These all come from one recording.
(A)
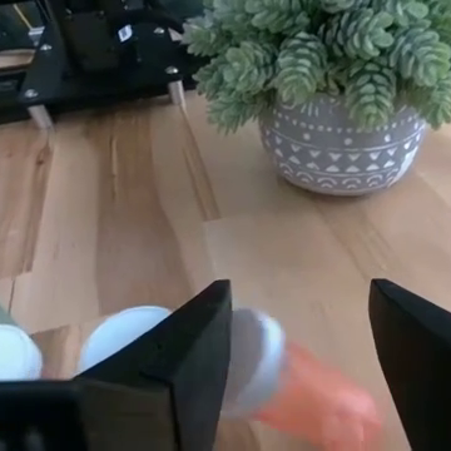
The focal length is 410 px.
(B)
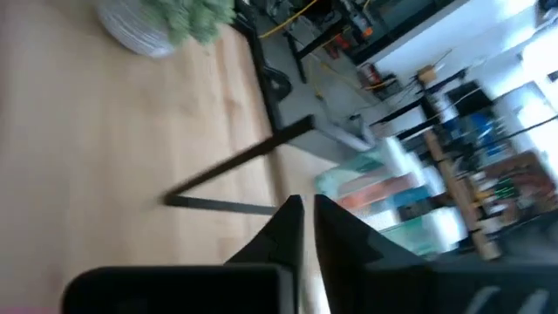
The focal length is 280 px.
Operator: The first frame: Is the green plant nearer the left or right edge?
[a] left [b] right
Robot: b
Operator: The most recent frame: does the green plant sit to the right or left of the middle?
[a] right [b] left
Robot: b
